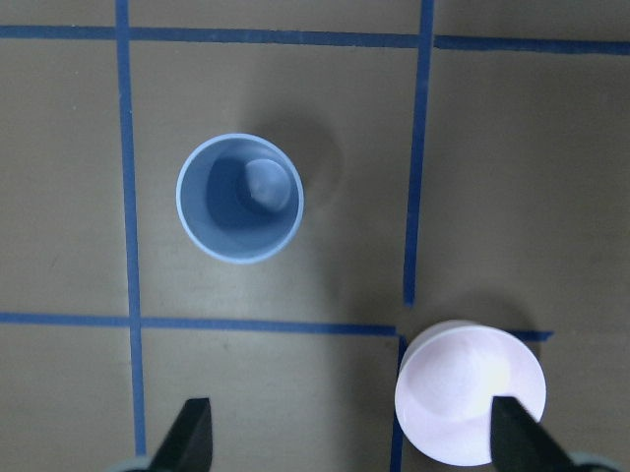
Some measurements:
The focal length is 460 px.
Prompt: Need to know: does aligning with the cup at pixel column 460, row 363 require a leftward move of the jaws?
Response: no

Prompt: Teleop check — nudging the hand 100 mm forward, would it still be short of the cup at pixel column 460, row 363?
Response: yes

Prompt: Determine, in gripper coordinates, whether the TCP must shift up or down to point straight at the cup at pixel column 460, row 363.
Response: down

